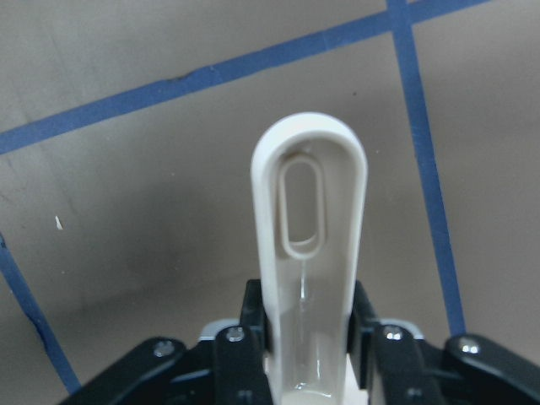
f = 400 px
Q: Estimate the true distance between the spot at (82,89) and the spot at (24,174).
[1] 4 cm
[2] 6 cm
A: 2
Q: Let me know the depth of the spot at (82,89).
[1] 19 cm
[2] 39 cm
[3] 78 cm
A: 1
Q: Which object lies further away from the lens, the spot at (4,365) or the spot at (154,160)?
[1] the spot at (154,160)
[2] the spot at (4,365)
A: 2
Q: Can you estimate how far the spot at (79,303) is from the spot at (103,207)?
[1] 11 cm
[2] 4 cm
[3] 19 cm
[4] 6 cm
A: 4
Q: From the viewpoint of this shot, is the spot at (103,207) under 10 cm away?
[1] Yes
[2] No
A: 2
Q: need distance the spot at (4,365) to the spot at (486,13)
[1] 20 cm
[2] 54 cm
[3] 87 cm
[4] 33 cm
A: 4
